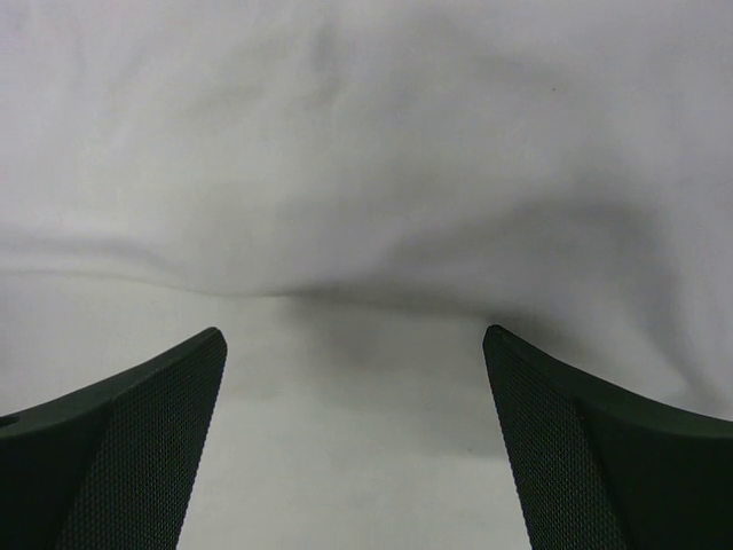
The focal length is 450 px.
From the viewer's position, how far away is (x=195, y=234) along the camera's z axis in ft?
0.576

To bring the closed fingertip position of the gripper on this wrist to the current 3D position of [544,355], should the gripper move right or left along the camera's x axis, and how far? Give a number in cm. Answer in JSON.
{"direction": "right", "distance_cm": 5.0}

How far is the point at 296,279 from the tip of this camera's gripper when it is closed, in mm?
34

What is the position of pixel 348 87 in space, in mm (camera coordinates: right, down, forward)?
(-6, -58, 137)

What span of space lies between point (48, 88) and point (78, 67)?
0.019 m

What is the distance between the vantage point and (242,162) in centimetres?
15.8

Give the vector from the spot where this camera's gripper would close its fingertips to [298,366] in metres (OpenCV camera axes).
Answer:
(-0.023, 0.016, 0.033)

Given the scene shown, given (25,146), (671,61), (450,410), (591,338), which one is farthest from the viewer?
(25,146)

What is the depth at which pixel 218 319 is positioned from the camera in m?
0.187

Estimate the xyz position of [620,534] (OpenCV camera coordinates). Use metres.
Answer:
(0.040, 0.041, 0.071)

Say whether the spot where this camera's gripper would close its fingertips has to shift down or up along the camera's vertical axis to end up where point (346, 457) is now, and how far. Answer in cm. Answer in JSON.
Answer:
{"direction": "down", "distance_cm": 5.7}

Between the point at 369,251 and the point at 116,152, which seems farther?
the point at 116,152

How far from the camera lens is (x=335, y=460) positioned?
194 millimetres

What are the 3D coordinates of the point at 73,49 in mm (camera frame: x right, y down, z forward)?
(-109, -84, 164)

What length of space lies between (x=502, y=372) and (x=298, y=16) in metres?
0.122

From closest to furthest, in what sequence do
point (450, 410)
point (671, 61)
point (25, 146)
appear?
point (671, 61), point (450, 410), point (25, 146)

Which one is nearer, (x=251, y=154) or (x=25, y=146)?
(x=251, y=154)

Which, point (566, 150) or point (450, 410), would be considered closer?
point (566, 150)

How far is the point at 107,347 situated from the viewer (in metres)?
0.217

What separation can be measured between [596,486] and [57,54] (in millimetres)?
217

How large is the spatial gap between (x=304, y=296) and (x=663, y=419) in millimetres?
122

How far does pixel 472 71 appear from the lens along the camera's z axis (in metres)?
0.124

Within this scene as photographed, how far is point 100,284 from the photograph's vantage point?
203mm

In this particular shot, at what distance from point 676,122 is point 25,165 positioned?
241 mm

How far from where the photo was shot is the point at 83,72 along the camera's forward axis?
0.166 meters

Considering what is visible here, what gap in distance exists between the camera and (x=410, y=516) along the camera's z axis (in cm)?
19.1
